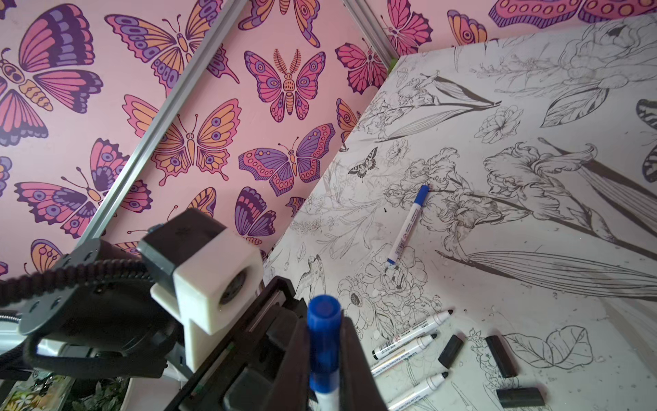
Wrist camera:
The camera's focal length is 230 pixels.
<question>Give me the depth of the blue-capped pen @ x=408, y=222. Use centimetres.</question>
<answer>roughly 38.4 cm</answer>
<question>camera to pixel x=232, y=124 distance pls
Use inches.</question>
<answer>roughly 23.5 in</answer>
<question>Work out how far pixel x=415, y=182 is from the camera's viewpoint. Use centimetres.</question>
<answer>roughly 42.5 cm</answer>
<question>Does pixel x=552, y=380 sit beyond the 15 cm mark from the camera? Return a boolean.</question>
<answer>true</answer>
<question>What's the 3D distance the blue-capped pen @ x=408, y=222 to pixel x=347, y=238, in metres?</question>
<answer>roughly 0.143 m</answer>
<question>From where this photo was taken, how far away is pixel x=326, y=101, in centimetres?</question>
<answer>roughly 67.7 cm</answer>
